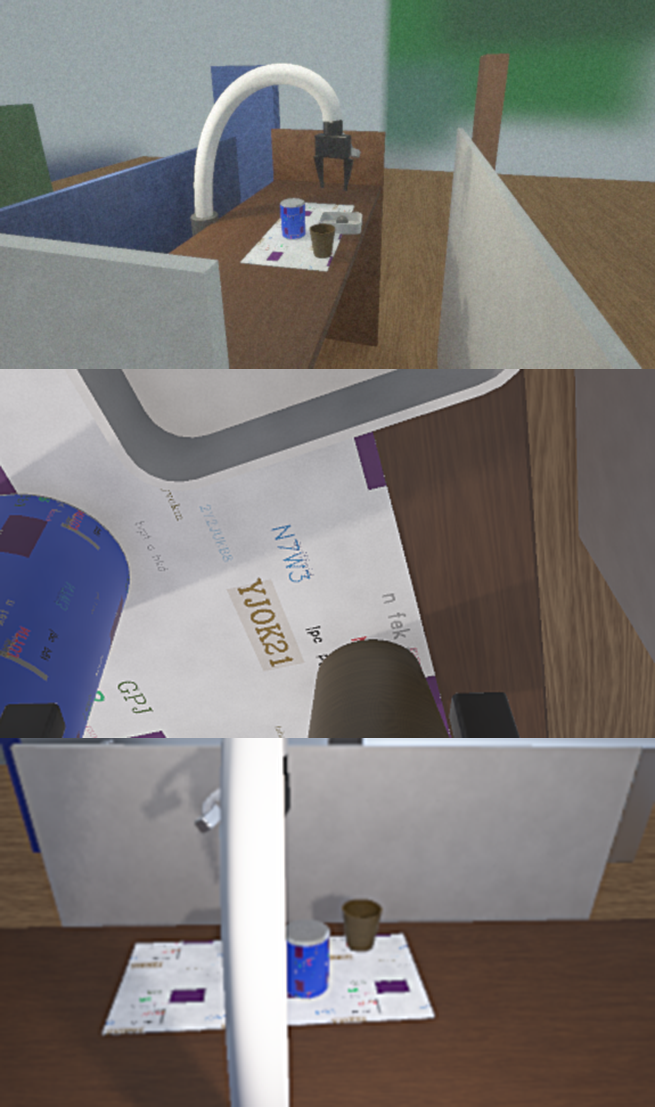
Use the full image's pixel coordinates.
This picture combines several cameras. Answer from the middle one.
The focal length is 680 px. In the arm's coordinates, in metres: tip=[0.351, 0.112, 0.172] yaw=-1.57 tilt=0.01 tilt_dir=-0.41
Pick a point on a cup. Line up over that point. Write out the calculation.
Cup: pixel (375, 704)
Going straight down, the gripper lands at: (275, 390)
Error right in the picture ~ 0.036 m
Error up in the picture ~ -0.120 m
Picture right, in the arm's axes = (cos(yaw), sin(yaw)) = (cos(-1.57), sin(-1.57)) = (0.001, -1.000)
Picture up, in the arm's axes = (-sin(yaw), cos(yaw)) = (1.000, 0.001)
Move = error right * picture right + error up * picture up = 0.036 * (0.001, -1.000) + (-0.120) * (1.000, 0.001) = (-0.120, -0.036) m
Goal = tip + move = (0.351, 0.112) + (-0.120, -0.036) = (0.231, 0.076) m
Distance to move = sqrt((-0.120)**2 + (-0.036)**2) = 0.125 m
Lined up already (within 0.02 m)? 0.125 >= 0.02, so no
